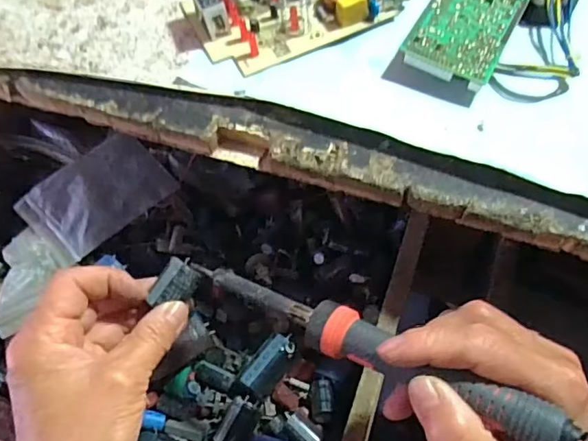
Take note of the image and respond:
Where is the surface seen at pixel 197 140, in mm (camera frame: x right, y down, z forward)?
(-57, -48, 318)

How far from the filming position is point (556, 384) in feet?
0.74

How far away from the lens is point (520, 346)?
23.4 cm

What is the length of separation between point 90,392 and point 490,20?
1.000 feet

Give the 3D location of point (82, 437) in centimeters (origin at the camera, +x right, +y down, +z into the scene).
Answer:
(-9.9, 10.2, 25.7)

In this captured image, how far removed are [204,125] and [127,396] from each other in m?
0.15

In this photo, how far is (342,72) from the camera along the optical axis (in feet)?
1.08

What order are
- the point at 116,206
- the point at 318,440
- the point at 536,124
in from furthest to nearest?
the point at 116,206 → the point at 318,440 → the point at 536,124

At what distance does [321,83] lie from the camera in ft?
1.06

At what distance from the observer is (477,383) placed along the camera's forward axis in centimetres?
23.1

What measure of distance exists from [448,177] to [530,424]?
130 mm

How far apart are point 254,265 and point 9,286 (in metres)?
0.17

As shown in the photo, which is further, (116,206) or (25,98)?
(116,206)

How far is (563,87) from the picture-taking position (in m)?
0.31

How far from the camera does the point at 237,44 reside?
0.34m

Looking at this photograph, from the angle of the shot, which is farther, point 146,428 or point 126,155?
point 126,155

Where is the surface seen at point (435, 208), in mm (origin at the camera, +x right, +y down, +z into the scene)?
(77, -7, 287)

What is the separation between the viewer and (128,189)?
412mm

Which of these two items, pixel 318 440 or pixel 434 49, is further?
pixel 318 440

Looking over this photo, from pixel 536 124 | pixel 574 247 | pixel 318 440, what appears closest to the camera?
pixel 574 247

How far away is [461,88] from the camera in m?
0.31

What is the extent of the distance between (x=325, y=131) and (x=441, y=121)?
67 millimetres

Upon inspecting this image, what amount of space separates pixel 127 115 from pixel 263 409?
213mm
